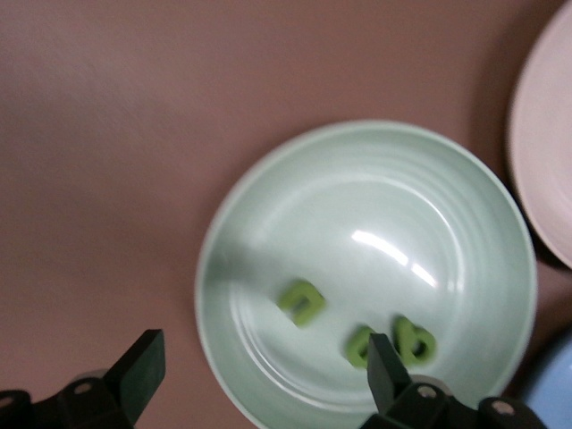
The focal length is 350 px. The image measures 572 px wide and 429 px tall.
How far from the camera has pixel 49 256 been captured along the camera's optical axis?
20.6cm

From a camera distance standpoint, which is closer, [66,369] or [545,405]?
[66,369]

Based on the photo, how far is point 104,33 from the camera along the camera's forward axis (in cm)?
19.8

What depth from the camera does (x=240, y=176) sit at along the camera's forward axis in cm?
21.2

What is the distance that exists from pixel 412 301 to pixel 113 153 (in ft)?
0.68

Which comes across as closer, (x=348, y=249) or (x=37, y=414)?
(x=37, y=414)

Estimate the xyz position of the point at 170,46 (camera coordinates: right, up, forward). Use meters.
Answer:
(-0.070, 0.101, 0.202)

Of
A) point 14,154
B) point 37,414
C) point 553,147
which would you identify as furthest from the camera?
point 553,147

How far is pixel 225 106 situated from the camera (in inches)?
8.17

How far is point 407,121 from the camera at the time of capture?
8.57 inches

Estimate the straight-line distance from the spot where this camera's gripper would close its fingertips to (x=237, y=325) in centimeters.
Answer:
4.7

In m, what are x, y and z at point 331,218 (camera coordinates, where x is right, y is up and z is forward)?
(0.026, 0.000, 0.214)

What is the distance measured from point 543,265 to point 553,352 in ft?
0.18

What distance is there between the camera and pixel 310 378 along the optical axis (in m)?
0.22

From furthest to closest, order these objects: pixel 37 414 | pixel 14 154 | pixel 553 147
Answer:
1. pixel 553 147
2. pixel 14 154
3. pixel 37 414

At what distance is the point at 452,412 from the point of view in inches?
3.96

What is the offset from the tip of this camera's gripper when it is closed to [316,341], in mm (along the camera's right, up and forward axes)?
(28, -16, 55)

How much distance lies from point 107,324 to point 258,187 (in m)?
0.13

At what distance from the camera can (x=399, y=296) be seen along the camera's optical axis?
0.728 feet

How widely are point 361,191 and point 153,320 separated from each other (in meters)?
0.15

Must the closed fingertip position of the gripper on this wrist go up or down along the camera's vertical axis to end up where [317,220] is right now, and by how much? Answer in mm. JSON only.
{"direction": "up", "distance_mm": 61}

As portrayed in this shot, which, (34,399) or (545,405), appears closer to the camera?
(34,399)

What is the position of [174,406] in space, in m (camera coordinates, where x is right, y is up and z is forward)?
(-0.073, -0.120, 0.220)

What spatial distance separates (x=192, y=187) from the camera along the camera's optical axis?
8.27 inches

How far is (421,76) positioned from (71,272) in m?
0.25

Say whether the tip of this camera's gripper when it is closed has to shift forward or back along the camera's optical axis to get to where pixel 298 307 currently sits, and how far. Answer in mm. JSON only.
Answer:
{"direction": "forward", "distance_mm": 49}

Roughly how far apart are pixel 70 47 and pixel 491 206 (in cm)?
26.3
